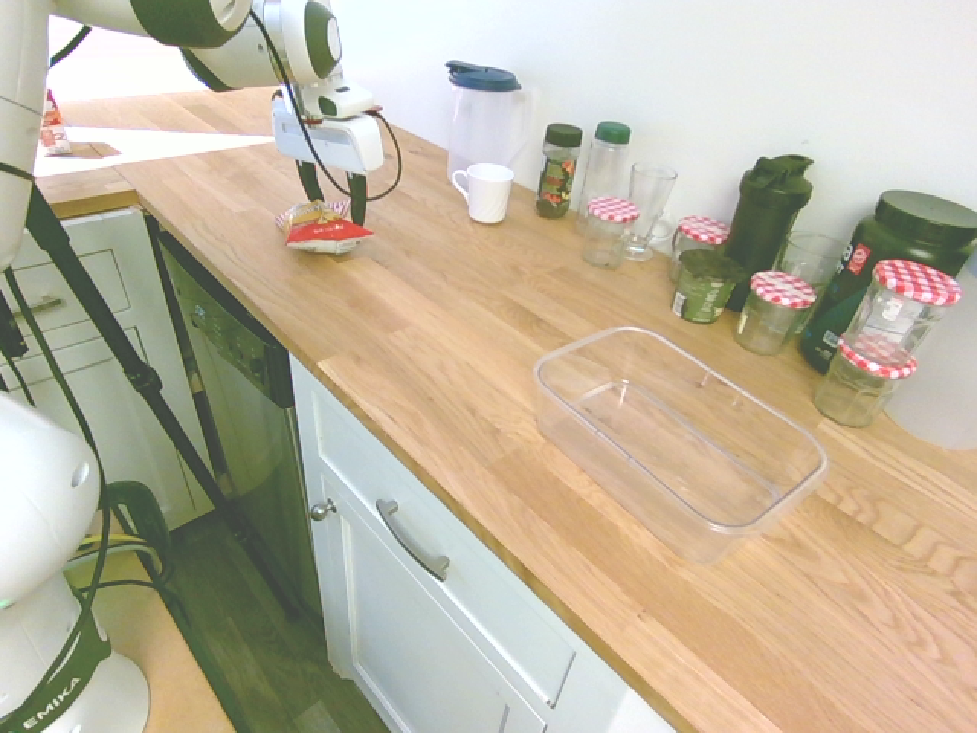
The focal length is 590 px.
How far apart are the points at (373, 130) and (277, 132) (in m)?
0.184
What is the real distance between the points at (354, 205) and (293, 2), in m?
0.281
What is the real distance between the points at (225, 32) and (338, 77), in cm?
47.7
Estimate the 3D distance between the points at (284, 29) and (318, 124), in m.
0.165
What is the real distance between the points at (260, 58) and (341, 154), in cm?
17.7
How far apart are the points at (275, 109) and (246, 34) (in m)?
0.208
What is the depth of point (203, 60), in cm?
67.9
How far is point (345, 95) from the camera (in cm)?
79.9
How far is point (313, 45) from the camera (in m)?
0.687
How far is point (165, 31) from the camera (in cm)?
35.2
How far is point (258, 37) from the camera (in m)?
0.677
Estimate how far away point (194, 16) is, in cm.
34.2
